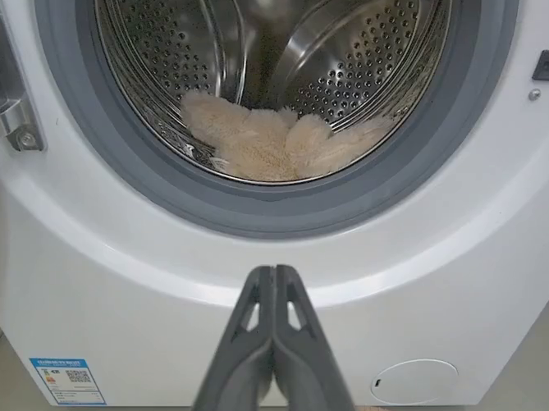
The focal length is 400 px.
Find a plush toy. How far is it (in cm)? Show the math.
Location: (276, 148)
Opposite edges: (190, 131), (360, 155)
Span in pixels = sqrt((360 - 190)**2 + (155 - 131)**2) = 172 px
Actual span ~ 20.4 cm
Distance = focal length * actual span / span in pixels = 400 * 20.4 / 172 = 47.4 cm
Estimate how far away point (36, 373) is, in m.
0.507
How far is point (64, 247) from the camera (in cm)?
37.6
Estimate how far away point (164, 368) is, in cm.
50.2
